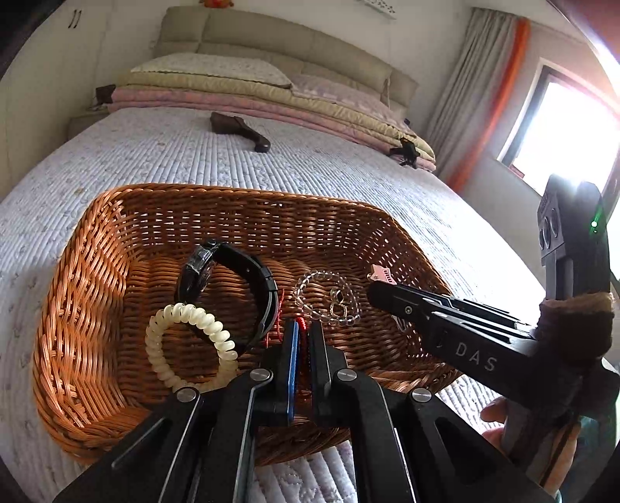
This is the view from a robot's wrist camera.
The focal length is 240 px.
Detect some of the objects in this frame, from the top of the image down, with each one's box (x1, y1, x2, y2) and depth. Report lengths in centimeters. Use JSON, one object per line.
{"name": "brown wicker basket", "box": [33, 184, 459, 464], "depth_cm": 16.1}
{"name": "black wristwatch", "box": [175, 239, 278, 355], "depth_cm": 12.1}
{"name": "clear bead bracelet", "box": [293, 270, 361, 326], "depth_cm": 19.4}
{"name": "cream spiral hair tie", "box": [145, 303, 238, 393], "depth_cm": 10.8}

